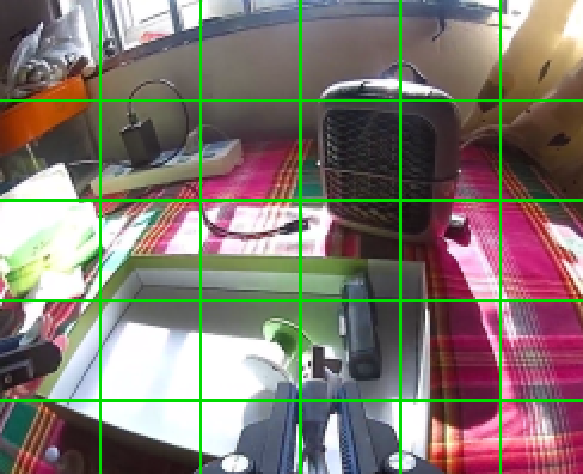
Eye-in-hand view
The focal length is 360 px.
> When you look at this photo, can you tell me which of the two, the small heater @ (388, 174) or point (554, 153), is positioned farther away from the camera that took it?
Point (554, 153).
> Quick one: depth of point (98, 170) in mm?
667 millimetres.
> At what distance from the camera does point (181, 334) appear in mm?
252 millimetres.
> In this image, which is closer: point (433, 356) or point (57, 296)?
Point (433, 356).
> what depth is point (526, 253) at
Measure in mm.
274 millimetres.
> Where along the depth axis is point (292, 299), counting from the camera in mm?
263 millimetres.
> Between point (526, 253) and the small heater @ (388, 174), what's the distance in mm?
148 millimetres.
